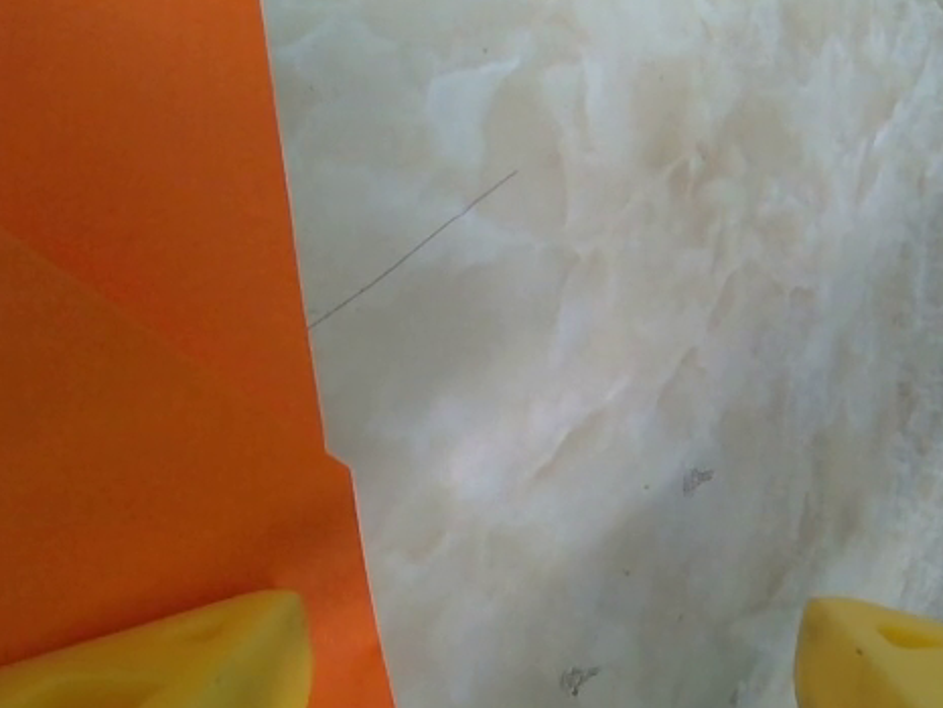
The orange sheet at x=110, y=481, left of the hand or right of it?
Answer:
Left.
